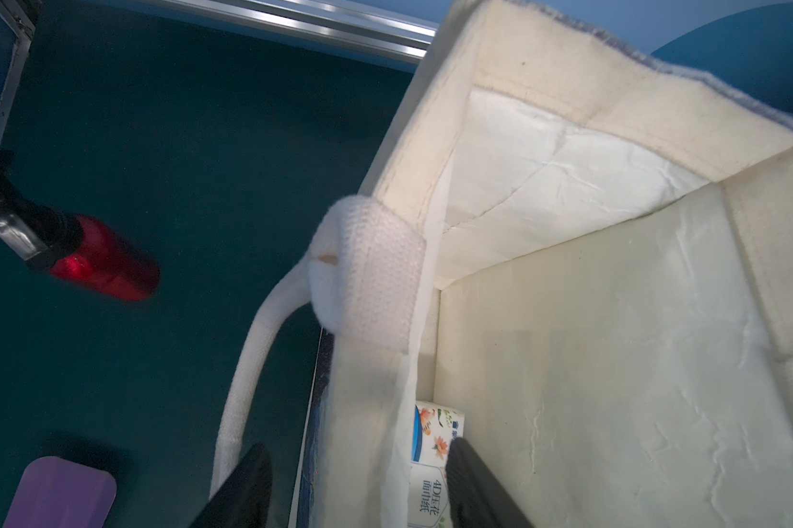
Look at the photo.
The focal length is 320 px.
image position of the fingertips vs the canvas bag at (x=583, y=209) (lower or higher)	Lower
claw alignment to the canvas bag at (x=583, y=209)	Right by 12 cm / up by 3 cm
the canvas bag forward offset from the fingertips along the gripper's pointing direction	10 cm
